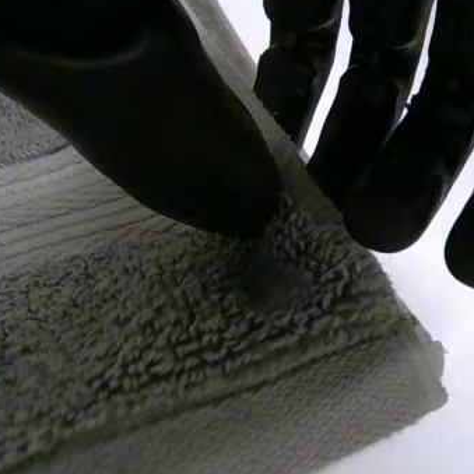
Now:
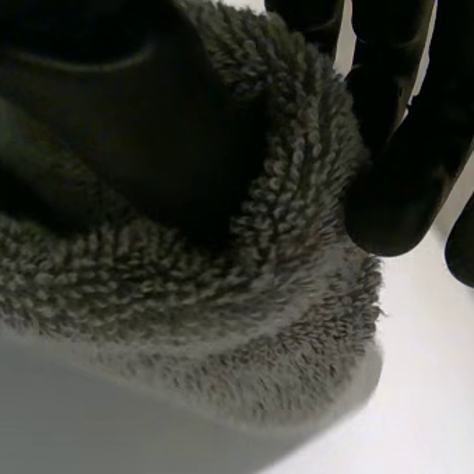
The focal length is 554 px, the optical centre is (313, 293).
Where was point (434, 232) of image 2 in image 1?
out of view
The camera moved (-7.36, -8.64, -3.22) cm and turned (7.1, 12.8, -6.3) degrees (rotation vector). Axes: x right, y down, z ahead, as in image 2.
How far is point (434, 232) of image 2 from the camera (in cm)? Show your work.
In image 1: out of view, so can't triangulate
Depth by eye ≈ 66.4 cm
